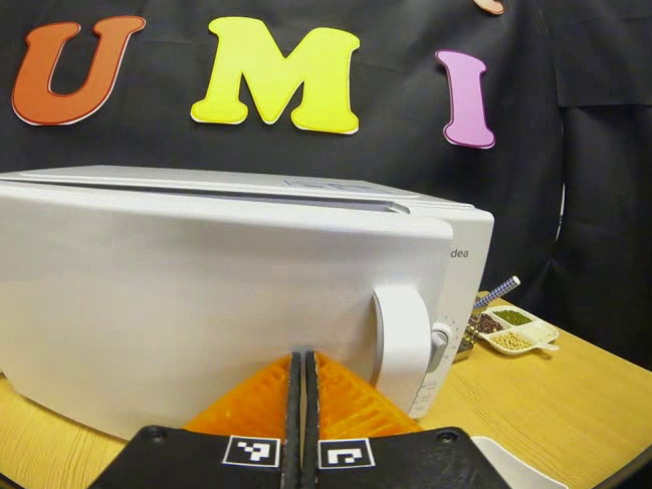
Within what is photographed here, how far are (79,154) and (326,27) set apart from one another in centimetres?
58.5

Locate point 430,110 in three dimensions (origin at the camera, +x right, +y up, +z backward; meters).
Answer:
(0.232, 0.324, -0.616)

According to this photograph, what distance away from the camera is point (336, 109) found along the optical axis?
1.912 ft

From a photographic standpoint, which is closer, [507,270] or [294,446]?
[294,446]

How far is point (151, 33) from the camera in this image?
0.43 metres

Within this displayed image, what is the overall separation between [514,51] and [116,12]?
1013 millimetres

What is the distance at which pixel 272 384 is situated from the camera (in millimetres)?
121

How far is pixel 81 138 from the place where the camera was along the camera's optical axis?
44.7 cm

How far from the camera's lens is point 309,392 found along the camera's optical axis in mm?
114

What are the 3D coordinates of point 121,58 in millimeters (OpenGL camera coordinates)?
(-402, 400, -428)

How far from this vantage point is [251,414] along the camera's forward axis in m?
0.10

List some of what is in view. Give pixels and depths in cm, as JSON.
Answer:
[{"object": "microwave oven", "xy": [199, 290], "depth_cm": 13.4}]

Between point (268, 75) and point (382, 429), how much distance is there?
63.8cm

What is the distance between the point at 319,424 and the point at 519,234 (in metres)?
0.82

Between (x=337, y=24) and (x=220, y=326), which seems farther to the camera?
(x=337, y=24)

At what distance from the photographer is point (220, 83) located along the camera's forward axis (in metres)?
0.51

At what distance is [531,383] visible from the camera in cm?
31.2

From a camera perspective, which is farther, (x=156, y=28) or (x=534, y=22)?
(x=534, y=22)
